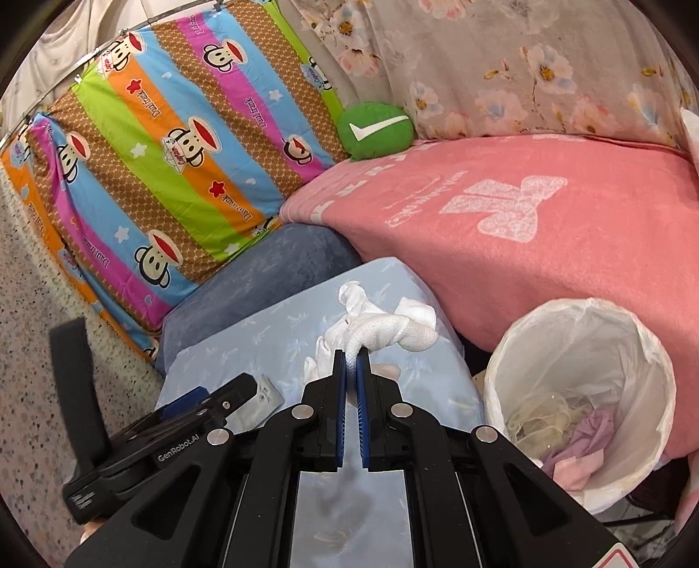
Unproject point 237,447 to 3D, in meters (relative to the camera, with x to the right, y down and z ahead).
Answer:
(-0.034, 0.046, 0.066)

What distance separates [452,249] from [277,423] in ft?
1.404

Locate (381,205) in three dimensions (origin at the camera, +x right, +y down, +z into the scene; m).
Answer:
(0.075, -0.223, 0.656)

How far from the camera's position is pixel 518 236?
0.358 m

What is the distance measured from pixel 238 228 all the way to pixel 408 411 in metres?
1.097

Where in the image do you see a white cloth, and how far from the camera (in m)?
(385, 326), 0.132 m

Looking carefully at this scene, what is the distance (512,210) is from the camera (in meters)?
0.414

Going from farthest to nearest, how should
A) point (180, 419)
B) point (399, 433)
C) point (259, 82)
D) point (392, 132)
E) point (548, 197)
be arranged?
point (392, 132) → point (259, 82) → point (548, 197) → point (180, 419) → point (399, 433)

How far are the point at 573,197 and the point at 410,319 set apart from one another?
49.2 cm

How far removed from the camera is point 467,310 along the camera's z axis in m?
0.485

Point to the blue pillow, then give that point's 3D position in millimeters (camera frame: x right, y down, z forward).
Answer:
[262,341], at (-177, 94, 516)

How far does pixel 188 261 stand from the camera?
92.6cm

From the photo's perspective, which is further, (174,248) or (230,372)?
(174,248)

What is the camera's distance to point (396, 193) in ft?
2.268

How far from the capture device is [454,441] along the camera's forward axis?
72 millimetres

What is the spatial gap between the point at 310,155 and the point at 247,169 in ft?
0.981

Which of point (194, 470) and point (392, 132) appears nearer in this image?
point (194, 470)

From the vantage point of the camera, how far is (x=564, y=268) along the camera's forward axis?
0.279 metres

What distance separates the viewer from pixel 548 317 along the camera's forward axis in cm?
27.5
